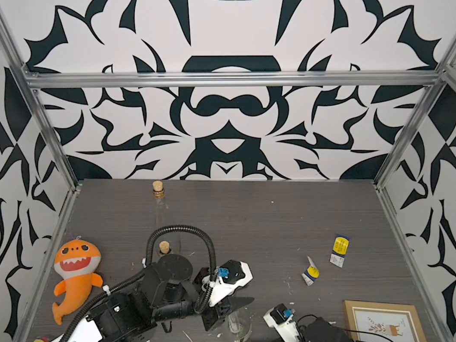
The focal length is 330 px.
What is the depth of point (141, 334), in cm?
49.3
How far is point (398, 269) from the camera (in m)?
1.020
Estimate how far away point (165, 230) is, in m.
0.449
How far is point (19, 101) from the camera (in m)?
0.957
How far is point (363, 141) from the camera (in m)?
1.143
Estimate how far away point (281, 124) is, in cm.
108.6
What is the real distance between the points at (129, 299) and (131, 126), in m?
0.717
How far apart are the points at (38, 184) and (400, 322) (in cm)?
115.7
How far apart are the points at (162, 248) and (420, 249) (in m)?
0.866
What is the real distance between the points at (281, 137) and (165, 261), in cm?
77.3
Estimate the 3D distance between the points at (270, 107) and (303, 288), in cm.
56.9
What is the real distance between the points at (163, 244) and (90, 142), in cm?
60.9
